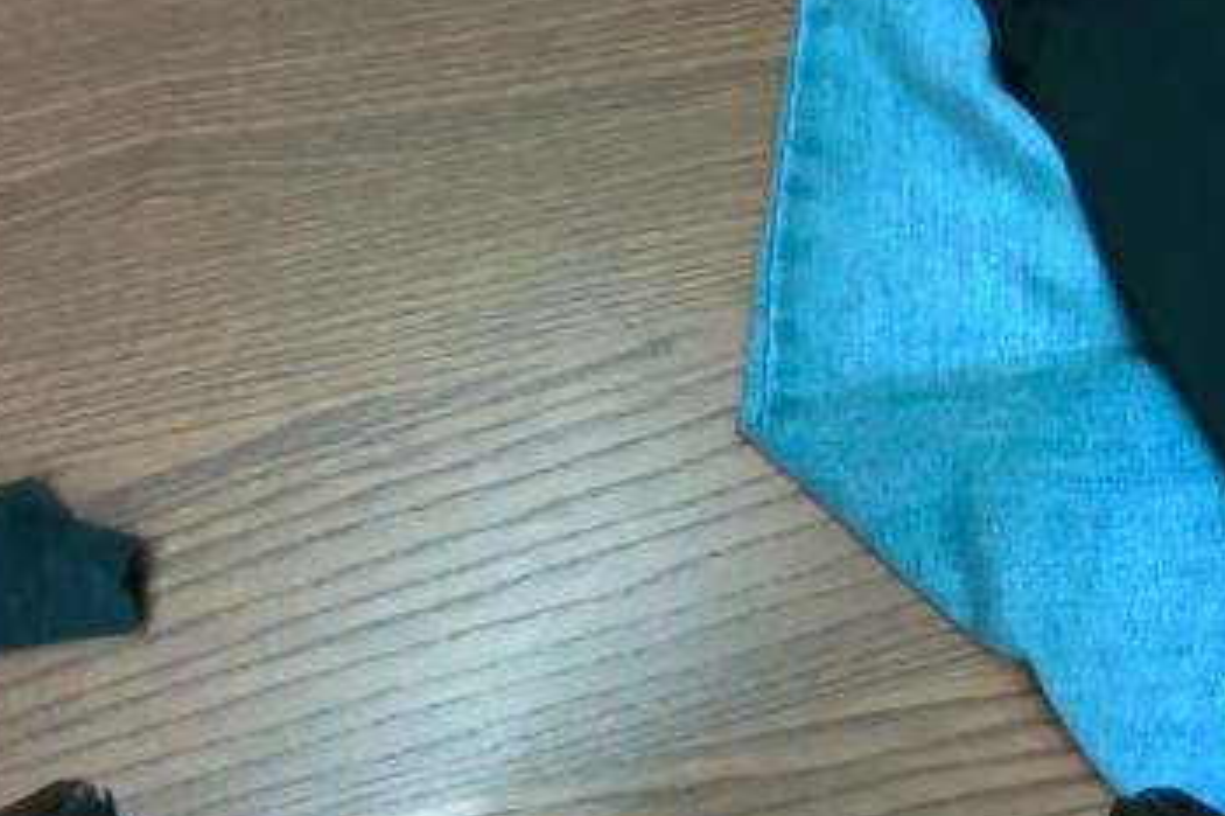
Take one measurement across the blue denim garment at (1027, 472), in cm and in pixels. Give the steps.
Physical size ≈ 9.6 cm
Endpoints: (878, 555), (1169, 394)
Size in pixels = √((1169 − 878)² + (555 − 394)²) = 333 px
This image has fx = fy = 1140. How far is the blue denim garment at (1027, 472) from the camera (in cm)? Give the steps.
Distance from the camera = focal length × physical size ÷ size in pixels = 1140 × 9.6 ÷ 333 = 32.9 cm
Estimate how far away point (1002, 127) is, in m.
0.341
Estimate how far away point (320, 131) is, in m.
0.370
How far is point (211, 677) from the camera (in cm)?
32.7
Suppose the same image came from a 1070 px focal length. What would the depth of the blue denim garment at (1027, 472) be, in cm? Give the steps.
Distance from the camera = focal length × physical size ÷ size in pixels = 1070 × 9.6 ÷ 333 = 30.8 cm
